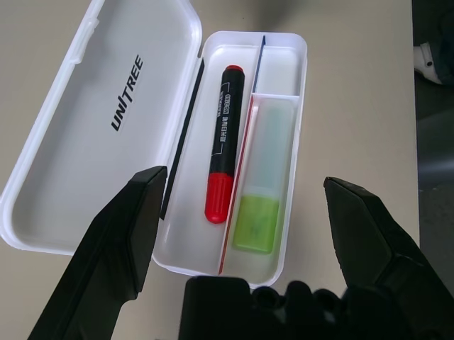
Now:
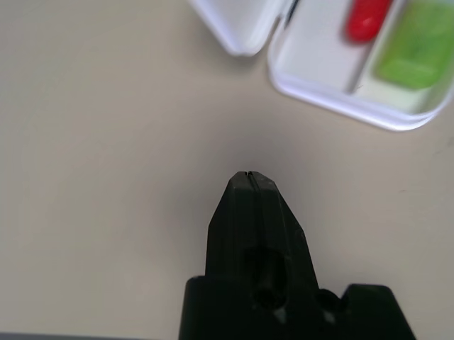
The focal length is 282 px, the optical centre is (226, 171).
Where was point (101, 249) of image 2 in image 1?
out of view
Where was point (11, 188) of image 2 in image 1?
out of view
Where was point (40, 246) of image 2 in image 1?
out of view
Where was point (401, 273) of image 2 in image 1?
out of view
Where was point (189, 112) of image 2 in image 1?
hidden
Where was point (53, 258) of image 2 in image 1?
out of view
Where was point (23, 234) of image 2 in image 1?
out of view
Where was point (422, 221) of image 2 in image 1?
out of view
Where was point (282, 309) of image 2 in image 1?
on the gripper
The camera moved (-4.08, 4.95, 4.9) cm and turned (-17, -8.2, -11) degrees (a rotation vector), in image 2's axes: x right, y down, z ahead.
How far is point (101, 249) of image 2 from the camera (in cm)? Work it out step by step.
Same point in image 1: out of view, so can't triangulate
Depth by eye ≈ 16.2 cm
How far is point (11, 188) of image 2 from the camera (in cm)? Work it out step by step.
Same point in image 1: out of view, so can't triangulate
Depth by eye ≈ 18.7 cm
